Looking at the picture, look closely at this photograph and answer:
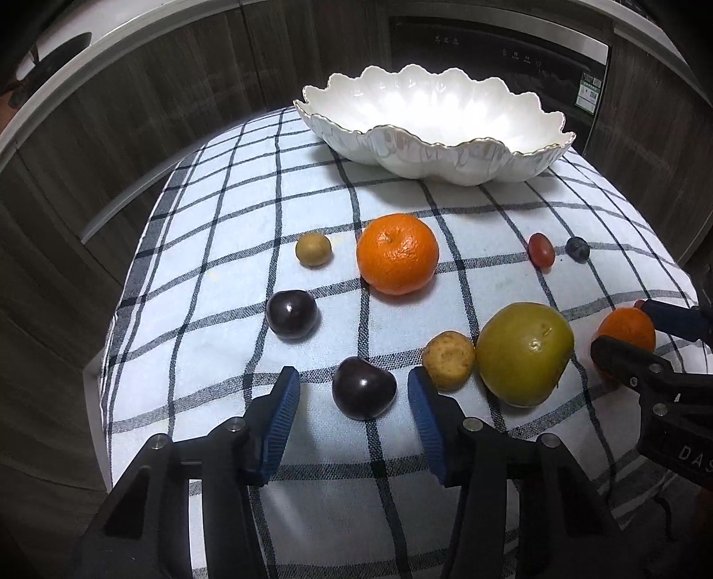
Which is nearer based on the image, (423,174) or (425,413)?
(425,413)

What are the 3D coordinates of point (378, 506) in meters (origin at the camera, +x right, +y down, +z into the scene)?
(0.011, 0.091, 0.097)

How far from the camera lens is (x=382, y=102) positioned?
0.295m

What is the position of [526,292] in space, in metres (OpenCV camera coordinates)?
(0.111, -0.007, 0.151)

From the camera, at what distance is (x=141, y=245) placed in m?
0.208

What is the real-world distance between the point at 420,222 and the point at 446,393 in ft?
0.304

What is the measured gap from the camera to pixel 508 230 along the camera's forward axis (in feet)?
0.600

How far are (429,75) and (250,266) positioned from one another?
363 mm

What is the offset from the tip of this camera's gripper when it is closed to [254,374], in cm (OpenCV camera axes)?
(-5.3, 0.4, 0.7)

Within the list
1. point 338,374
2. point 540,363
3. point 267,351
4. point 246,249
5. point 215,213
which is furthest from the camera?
point 215,213

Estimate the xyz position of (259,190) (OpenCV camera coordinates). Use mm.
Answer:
(-90, -107, 234)

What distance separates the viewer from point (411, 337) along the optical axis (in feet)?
0.474

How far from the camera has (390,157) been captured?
0.173 meters

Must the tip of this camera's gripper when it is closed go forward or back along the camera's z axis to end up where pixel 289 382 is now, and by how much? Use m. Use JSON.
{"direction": "back", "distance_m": 0.022}

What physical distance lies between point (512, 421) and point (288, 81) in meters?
0.795

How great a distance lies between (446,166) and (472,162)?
0.020 metres

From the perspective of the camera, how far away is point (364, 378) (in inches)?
4.43

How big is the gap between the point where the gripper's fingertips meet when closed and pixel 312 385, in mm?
22

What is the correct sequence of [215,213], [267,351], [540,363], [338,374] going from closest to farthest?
[540,363] < [338,374] < [267,351] < [215,213]

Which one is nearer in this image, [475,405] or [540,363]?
[540,363]

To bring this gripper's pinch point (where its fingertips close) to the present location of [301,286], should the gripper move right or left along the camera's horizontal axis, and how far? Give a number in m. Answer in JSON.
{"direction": "left", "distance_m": 0.033}

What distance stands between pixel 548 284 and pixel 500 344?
94 mm

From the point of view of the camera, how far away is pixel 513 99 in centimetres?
23.2

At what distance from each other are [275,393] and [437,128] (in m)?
0.336

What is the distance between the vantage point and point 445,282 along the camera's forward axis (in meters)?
0.162

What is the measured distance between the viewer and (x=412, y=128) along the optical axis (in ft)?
0.911
